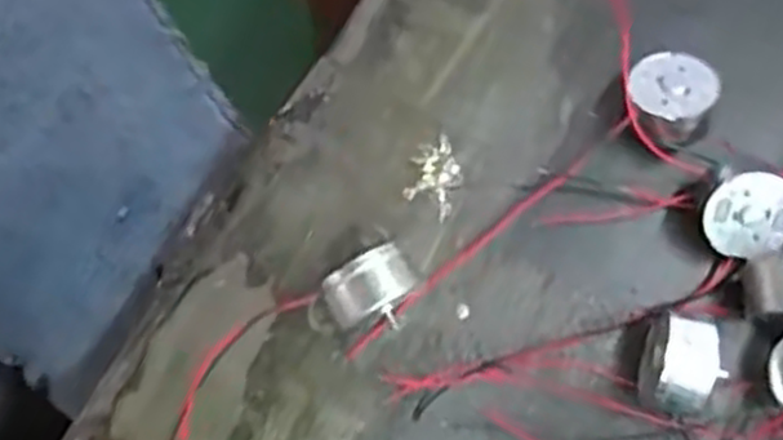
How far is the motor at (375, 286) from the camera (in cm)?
21.7
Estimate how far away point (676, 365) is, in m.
0.211
